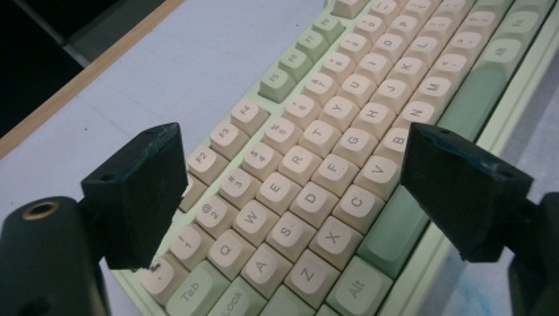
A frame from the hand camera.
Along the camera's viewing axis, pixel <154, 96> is 28 cm out.
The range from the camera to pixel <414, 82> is 16 cm.
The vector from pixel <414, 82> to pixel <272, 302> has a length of 13 cm.
